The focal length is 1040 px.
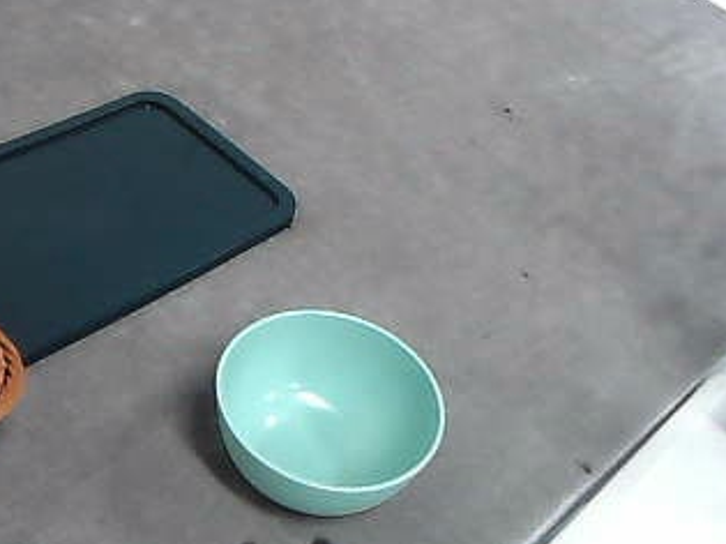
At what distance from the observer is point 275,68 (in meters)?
0.846

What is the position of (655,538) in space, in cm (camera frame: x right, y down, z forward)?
(16.2, 14.8, 58.9)

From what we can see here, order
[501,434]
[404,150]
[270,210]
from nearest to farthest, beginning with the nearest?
[501,434], [270,210], [404,150]

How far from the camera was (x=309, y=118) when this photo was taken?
80.6cm

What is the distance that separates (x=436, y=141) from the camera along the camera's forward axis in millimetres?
826

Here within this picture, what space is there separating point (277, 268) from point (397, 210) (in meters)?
0.117

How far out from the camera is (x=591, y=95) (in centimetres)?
93.2

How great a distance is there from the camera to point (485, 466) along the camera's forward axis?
0.599 m

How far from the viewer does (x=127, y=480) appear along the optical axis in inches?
20.94

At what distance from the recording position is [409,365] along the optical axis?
1.897ft

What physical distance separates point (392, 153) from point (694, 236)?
0.774ft

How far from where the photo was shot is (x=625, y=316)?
2.379 feet

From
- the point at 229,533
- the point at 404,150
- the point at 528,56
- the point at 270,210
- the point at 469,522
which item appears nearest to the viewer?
the point at 229,533

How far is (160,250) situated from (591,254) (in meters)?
0.311

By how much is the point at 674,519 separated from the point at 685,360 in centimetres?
13.9

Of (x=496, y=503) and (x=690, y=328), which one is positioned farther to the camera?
(x=690, y=328)

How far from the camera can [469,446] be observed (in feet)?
1.993

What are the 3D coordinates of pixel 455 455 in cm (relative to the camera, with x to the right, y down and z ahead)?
(5.3, 10.5, 60.1)

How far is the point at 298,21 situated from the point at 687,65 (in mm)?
372

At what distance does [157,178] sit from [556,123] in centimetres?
35.2

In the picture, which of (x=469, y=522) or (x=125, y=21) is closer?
(x=469, y=522)

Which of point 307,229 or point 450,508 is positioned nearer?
point 450,508

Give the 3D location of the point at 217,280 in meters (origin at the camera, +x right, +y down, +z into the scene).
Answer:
(-0.092, 0.005, 0.656)
